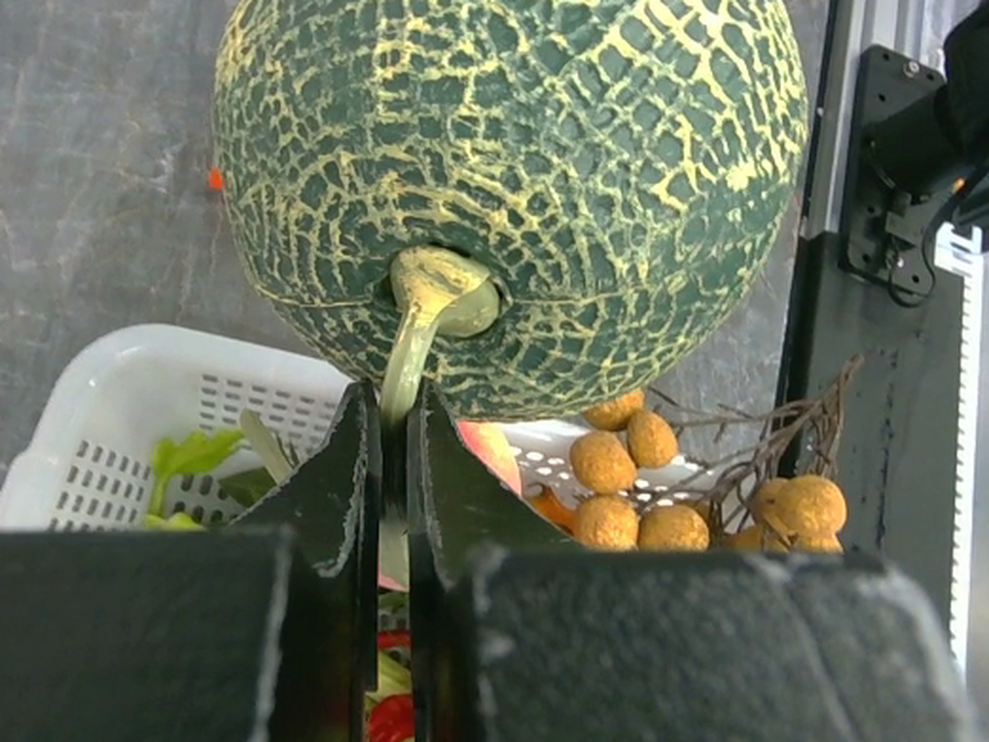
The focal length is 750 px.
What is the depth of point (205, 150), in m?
0.436
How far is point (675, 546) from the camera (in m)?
0.288
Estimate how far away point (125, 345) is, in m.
0.292
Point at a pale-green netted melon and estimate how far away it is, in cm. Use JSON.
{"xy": [510, 116], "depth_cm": 10.9}
